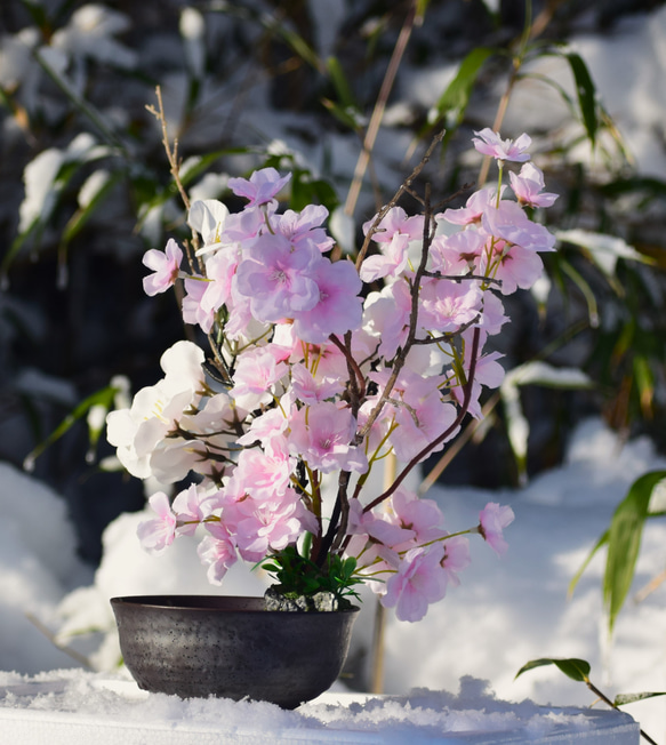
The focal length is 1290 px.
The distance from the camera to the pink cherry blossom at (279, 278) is 679 mm.
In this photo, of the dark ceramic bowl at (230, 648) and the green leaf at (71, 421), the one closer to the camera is the dark ceramic bowl.
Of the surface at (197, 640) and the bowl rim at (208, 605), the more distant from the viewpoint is the bowl rim at (208, 605).
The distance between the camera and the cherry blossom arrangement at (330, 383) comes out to 724 mm.
